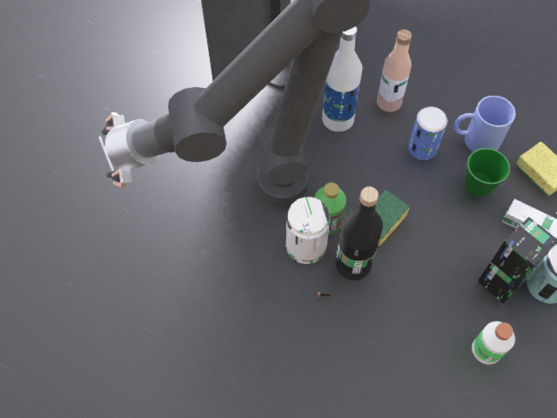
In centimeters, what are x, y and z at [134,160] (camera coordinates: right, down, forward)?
(-25.8, -8.6, 121.8)

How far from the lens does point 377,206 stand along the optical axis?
4.782 feet

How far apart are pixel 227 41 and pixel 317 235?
0.45 m

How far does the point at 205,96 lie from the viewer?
1113 millimetres

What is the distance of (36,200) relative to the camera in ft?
4.97

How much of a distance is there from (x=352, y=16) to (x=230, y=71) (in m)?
0.21

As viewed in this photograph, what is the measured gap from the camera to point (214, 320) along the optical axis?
1383 mm

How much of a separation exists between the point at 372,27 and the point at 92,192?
0.82m

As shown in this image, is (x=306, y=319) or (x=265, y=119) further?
(x=265, y=119)

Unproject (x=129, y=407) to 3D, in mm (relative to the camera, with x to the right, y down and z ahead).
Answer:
(-285, 379, 1302)

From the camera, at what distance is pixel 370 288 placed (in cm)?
141.3

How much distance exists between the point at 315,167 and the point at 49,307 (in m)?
0.65

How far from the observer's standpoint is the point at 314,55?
3.687 ft

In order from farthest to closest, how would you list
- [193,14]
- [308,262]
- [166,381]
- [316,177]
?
[193,14]
[316,177]
[308,262]
[166,381]

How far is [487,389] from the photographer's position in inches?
51.74

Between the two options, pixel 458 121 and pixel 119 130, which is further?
pixel 458 121

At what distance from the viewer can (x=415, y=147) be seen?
60.11 inches
